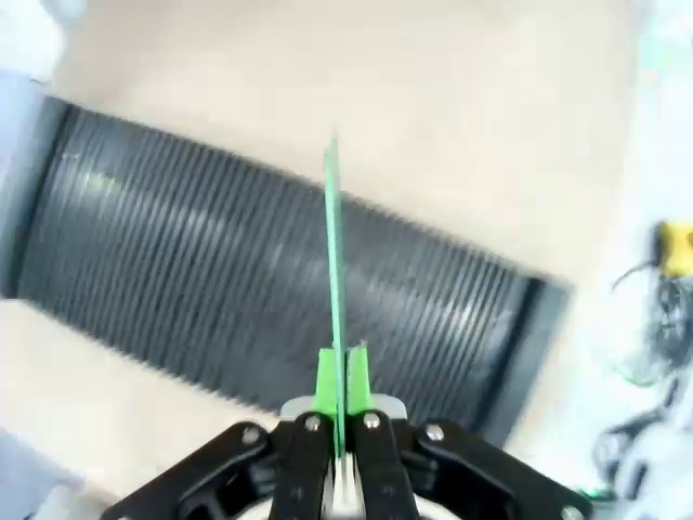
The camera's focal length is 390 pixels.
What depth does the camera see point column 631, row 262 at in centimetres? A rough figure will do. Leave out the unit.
51
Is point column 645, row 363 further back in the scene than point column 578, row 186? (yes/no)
Yes
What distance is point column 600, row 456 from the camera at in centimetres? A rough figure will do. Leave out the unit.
42
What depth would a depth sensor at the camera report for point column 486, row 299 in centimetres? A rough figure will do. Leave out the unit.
30
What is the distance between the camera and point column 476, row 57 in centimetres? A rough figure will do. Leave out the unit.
31
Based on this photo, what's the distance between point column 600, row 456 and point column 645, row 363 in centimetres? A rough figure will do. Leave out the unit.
19
